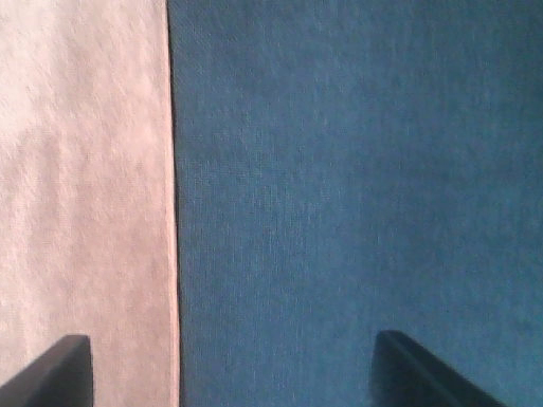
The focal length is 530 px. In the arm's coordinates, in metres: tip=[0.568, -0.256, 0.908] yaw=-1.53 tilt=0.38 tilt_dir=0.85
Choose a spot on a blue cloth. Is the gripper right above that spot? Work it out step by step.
Blue cloth: pixel (370, 147)
Going straight down, the gripper lands at: (306, 266)
Error right in the image ≈ 0.029 m
Error up in the image ≈ 0.060 m
Image right, in the arm's axes = (cos(yaw), sin(yaw)) = (cos(-1.53), sin(-1.53)) = (0.041, -0.999)
Image up, in the arm's axes = (-sin(yaw), cos(yaw)) = (0.999, 0.041)
Move = error right × image right + error up × image up = 0.029 × (0.041, -0.999) + 0.060 × (0.999, 0.041) = (0.061, -0.027) m
Target = tip + move = (0.568, -0.256) + (0.061, -0.027) = (0.629, -0.283) m
Length of the move = √(0.061² + (-0.027)²) = 0.067 m
Lined up (within 0.02 m)? 0.067 ≥ 0.02, so no
